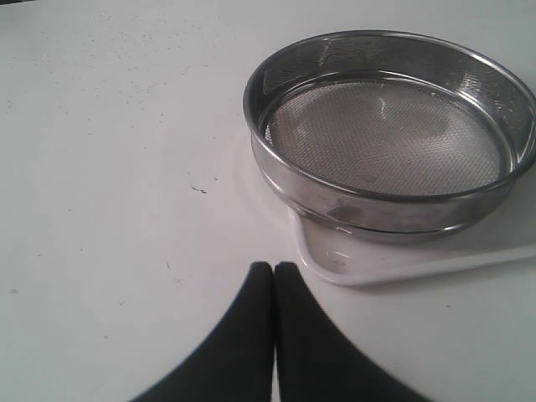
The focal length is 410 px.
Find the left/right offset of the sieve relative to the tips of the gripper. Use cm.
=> right 11
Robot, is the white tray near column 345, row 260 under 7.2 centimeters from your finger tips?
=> nope
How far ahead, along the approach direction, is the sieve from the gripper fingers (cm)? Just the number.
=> 24
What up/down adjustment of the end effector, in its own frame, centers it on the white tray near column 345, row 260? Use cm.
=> down 7
